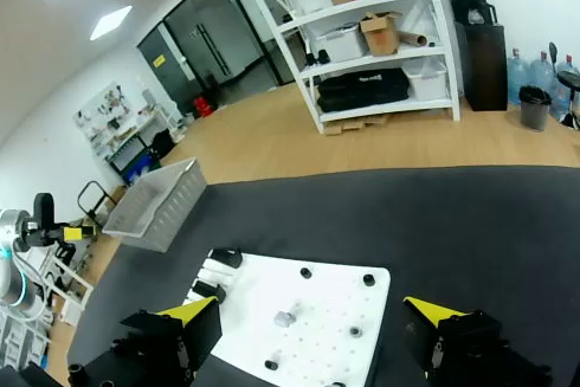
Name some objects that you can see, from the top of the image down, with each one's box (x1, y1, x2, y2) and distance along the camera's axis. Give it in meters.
cardboard box: [361, 12, 400, 57]; 1.230 m
white storage bin: [317, 24, 368, 63]; 1.419 m
white metal shelf: [299, 45, 444, 79]; 1.341 m
white storage bin: [402, 59, 449, 101]; 1.504 m
black bag: [317, 69, 410, 112]; 1.816 m
white metal shelf: [320, 97, 452, 122]; 1.701 m
black bag: [150, 129, 175, 160]; 3.790 m
white storage bin: [103, 159, 207, 252]; 0.643 m

